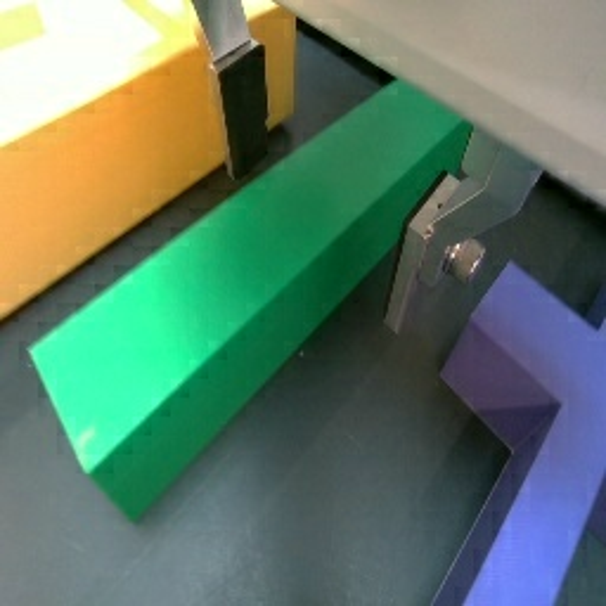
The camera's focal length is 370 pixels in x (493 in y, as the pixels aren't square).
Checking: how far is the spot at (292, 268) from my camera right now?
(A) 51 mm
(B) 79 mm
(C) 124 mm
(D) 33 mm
(C)
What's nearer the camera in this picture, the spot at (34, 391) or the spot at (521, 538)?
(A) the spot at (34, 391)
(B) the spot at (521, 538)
(B)
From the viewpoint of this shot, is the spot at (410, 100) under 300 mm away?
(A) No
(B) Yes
(B)
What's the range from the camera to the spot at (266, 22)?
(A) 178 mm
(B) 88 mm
(A)
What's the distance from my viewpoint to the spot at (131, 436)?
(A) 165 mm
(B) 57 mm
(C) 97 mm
(C)
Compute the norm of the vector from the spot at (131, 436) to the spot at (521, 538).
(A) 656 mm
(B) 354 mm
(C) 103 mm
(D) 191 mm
(C)
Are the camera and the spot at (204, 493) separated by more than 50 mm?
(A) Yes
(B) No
(A)
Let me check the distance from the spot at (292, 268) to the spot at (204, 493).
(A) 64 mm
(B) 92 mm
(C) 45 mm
(A)
